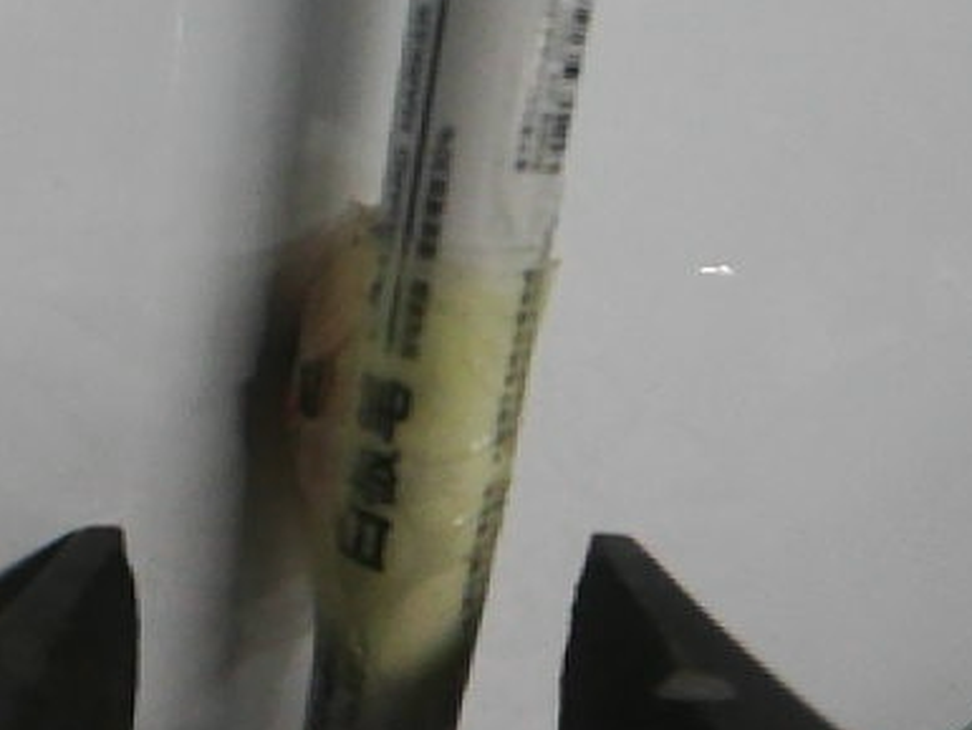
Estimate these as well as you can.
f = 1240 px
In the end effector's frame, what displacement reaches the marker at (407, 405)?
I'd say 4 mm right, 21 mm up and 1 mm forward.

